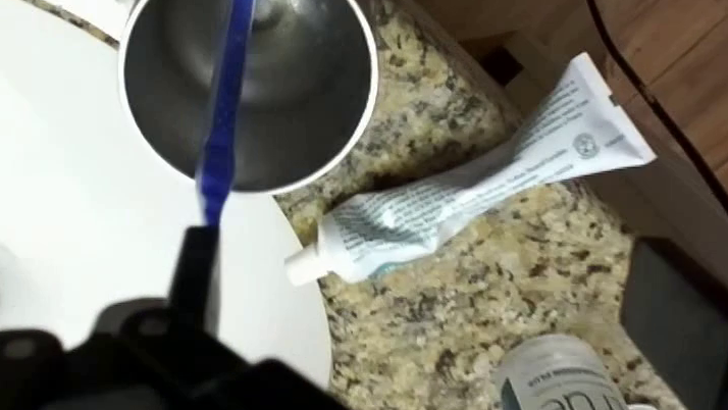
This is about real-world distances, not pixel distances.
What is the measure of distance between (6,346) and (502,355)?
1.156 ft

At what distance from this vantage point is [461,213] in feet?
1.102

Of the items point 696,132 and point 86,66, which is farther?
point 696,132

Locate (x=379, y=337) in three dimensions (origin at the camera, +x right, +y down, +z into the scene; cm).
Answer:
(0.8, 7.2, 41.6)

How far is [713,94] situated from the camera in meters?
1.310

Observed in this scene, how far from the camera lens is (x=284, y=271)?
1.297 ft

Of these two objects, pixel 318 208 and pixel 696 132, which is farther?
pixel 696 132

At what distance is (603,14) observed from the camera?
4.038 ft

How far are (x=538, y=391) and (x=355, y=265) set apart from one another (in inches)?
4.44

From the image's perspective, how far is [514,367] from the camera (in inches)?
16.14

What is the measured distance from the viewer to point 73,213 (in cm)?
51.0

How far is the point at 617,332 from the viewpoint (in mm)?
422

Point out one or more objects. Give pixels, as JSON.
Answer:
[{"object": "blue toothbrush", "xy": [229, 77]}]

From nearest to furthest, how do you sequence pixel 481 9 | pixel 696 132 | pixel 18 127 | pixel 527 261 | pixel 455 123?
pixel 455 123, pixel 527 261, pixel 18 127, pixel 481 9, pixel 696 132

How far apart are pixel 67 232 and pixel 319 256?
251mm

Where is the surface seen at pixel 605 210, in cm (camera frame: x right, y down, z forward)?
(12.0, 0.2, 38.9)

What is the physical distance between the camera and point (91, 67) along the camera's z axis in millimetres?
370

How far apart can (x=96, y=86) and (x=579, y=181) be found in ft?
0.845
